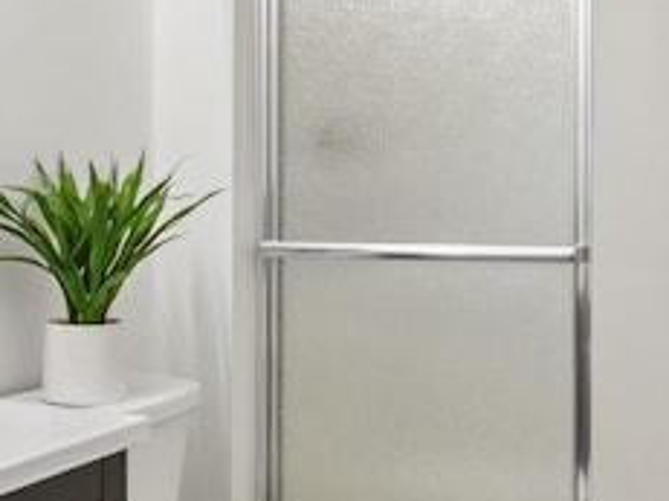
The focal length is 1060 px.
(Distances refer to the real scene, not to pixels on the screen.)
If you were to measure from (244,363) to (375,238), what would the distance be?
1.11 ft

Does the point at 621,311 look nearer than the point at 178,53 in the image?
No

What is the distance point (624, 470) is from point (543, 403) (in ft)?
2.35

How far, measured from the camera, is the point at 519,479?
192 centimetres

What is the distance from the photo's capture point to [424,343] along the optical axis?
1972 mm

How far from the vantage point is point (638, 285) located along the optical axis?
2.51m

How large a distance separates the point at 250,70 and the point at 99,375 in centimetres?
76

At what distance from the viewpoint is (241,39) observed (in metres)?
1.99

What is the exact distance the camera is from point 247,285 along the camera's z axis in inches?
79.5

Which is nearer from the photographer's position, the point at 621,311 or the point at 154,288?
the point at 154,288

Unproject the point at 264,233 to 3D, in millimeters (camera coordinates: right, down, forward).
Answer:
(-138, -35, 2060)

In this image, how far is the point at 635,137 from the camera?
2.53 meters

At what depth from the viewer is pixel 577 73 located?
1.85 m

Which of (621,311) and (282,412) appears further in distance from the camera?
(621,311)

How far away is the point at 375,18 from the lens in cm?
198

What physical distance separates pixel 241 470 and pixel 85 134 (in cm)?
70

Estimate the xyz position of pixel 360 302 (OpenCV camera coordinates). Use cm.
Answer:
(5, 10, 201)

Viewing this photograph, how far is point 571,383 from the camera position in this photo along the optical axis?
74.0 inches

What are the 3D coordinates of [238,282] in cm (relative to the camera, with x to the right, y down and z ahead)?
(-18, 6, 198)

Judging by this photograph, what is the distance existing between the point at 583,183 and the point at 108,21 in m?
0.88

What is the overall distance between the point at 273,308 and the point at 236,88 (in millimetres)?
431
